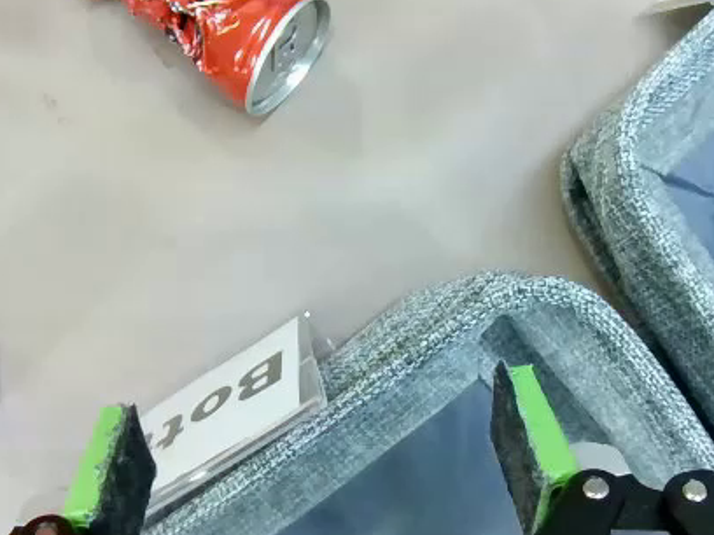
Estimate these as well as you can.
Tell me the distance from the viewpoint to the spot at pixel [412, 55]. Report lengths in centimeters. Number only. 25.5
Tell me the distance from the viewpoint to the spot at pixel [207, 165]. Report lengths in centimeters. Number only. 25.7
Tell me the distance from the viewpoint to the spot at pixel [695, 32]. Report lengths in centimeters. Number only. 16.3
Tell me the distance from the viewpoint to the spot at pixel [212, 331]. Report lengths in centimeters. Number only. 25.4
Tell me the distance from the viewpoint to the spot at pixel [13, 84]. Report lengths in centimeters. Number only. 26.4
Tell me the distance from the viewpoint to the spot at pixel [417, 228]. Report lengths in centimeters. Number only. 25.2
